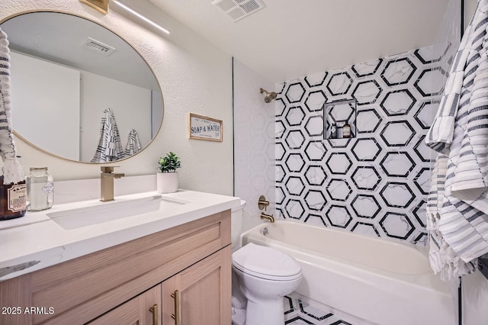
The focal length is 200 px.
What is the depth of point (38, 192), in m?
0.821
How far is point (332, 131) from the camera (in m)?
2.334
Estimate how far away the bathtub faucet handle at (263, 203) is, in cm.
238.3
